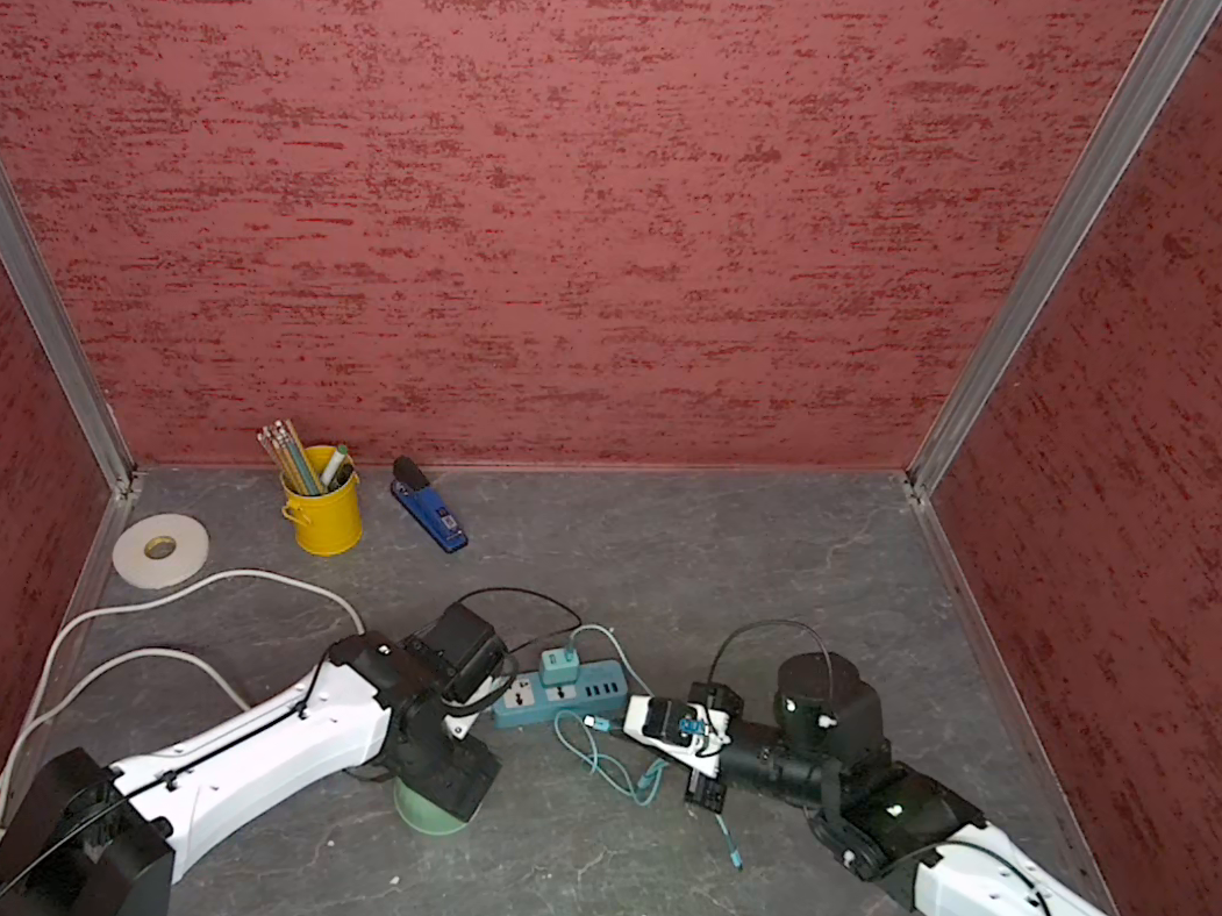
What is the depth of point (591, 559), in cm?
113.1
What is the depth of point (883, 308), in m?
1.054
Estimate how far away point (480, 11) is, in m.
0.792
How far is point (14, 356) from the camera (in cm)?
100.7
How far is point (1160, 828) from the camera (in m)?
0.841
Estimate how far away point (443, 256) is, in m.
0.986
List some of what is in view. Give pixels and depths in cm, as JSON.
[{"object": "colored pencils bundle", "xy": [279, 437], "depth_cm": 102.3}, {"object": "yellow pencil cup", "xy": [327, 521], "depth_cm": 107.7}, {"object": "white tape roll", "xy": [152, 550], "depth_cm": 113.1}, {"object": "blue black stapler", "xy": [408, 484], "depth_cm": 117.6}]
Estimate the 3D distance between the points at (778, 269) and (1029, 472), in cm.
40.6
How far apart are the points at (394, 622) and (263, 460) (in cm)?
25.8
